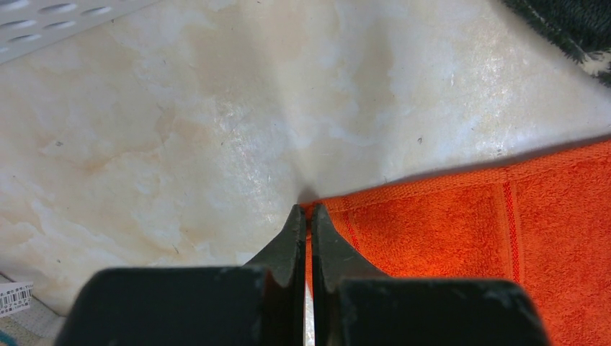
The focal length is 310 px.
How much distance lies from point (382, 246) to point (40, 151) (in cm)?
17.5

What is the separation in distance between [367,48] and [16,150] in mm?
176

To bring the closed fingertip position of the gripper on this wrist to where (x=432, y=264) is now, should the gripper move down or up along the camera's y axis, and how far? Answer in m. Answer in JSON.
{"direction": "down", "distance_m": 0.026}

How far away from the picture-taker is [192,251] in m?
0.17

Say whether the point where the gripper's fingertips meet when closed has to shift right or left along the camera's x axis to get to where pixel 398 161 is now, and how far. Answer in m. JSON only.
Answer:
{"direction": "right", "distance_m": 0.039}

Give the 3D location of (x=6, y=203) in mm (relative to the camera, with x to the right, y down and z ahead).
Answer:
(-166, 17, 168)

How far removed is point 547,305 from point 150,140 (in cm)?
21.4

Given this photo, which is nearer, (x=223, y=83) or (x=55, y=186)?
(x=223, y=83)

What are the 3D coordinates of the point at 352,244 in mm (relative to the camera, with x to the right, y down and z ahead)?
(21, 36, 154)

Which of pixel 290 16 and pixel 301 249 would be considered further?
pixel 290 16

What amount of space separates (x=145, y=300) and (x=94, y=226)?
17.2 centimetres

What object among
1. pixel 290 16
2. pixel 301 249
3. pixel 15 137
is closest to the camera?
pixel 301 249

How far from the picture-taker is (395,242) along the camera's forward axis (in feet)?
0.50

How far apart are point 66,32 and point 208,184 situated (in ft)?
0.27

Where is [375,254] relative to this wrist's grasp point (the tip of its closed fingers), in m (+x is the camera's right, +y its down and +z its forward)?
(0.032, 0.021, 0.006)

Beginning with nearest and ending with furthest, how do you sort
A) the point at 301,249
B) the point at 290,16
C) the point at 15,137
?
the point at 301,249, the point at 290,16, the point at 15,137

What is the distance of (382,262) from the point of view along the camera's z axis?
6.16 inches

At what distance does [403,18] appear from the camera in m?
0.11

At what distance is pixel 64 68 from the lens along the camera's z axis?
134 mm

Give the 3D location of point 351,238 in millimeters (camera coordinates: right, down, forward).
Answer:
(20, 32, 153)

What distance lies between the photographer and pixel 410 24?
115mm

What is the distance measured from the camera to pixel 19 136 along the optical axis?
15.0 cm

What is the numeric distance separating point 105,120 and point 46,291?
0.431 ft

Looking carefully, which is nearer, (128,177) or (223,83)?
(223,83)

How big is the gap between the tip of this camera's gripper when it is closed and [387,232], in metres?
0.04

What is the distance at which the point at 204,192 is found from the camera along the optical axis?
15.3 centimetres

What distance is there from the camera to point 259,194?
0.15 metres
